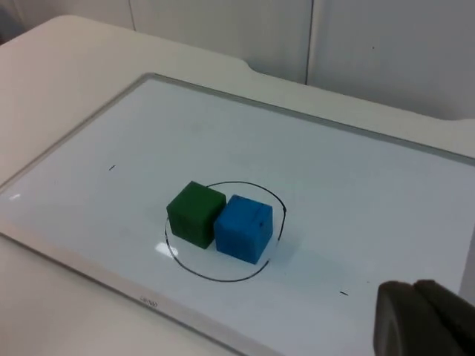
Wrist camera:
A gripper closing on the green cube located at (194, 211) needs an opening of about 53 millimeters.
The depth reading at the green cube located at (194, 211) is 495 millimeters.
